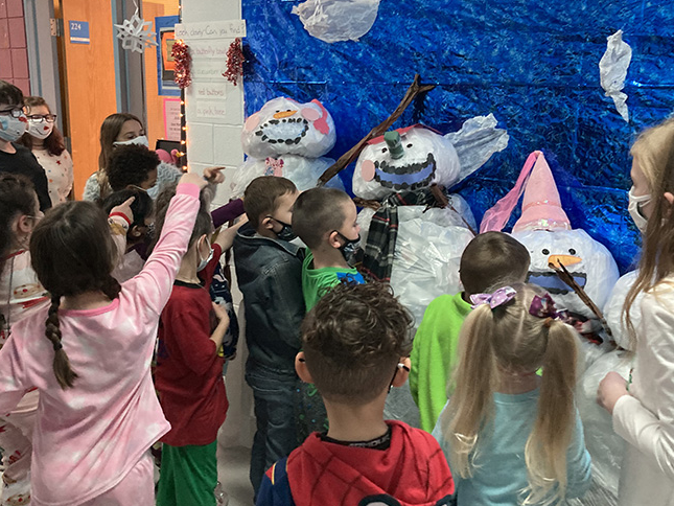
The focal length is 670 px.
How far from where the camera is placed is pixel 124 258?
2.07 metres

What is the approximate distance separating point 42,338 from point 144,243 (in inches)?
29.5

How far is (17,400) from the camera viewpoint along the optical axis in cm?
145

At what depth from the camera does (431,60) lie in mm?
2409

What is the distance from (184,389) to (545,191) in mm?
1256

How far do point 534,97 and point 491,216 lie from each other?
0.42 metres

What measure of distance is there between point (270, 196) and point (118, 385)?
79 centimetres

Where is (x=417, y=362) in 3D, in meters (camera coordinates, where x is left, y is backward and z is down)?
(-0.20, -1.71, 0.28)

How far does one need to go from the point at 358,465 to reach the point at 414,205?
1.35 meters

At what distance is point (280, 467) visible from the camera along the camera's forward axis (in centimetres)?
106

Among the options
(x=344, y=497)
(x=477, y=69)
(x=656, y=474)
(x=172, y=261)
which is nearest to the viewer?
(x=344, y=497)

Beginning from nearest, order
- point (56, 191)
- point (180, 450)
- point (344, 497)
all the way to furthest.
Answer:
point (344, 497) < point (180, 450) < point (56, 191)

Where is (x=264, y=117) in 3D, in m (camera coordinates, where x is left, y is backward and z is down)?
(0.28, -2.57, -0.52)

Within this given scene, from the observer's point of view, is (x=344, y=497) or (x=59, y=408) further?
(x=59, y=408)

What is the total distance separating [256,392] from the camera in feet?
6.97

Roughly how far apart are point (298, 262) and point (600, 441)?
1.00 m

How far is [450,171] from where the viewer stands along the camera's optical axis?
7.50 ft

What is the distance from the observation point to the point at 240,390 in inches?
101

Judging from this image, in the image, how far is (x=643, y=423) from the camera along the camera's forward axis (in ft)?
3.81

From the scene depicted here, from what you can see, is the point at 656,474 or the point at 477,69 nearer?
the point at 656,474

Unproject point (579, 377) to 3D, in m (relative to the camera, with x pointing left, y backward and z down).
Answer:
(-0.45, -1.26, 0.23)

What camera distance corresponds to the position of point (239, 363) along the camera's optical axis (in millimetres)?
2578

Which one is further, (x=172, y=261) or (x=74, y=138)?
(x=74, y=138)
